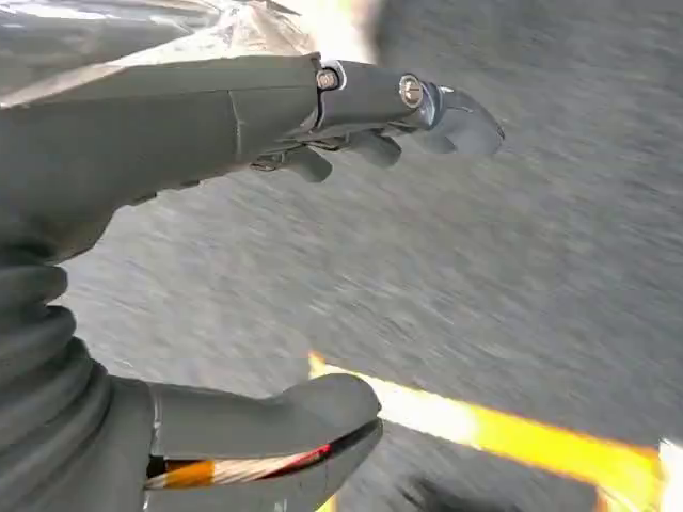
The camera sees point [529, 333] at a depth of 66 cm.
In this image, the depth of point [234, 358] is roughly 101 cm.
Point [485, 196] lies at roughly 70 cm from the camera.
